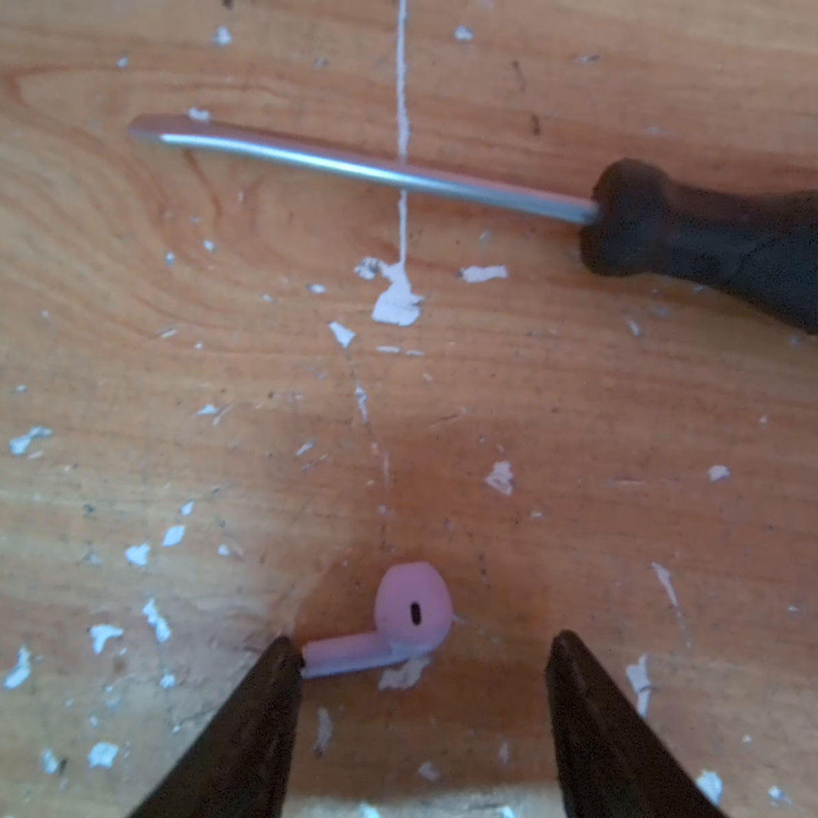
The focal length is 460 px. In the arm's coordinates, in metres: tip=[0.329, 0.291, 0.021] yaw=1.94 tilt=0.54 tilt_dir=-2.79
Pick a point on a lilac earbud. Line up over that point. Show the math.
Lilac earbud: at (413, 607)
Spot straight below the gripper: (422, 657)
Gap right in the picture ~ -0.002 m
Gap up in the picture ~ 0.008 m
Picture right, in the arm's axes = (cos(yaw), sin(yaw)) = (cos(1.94), sin(1.94)) = (-0.361, 0.933)
Picture up, in the arm's axes = (-sin(yaw), cos(yaw)) = (-0.933, -0.361)
Move = gap right * picture right + gap up * picture up = -0.002 * (-0.361, 0.933) + 0.008 * (-0.933, -0.361) = (-0.007, -0.005) m
Target = tip + move = (0.329, 0.291) + (-0.007, -0.005) = (0.322, 0.286) m
Length of the move = sqrt((-0.007)**2 + (-0.005)**2) = 0.009 m
Lined up to begin with (within 0.02 m)? 0.009 < 0.02, so yes
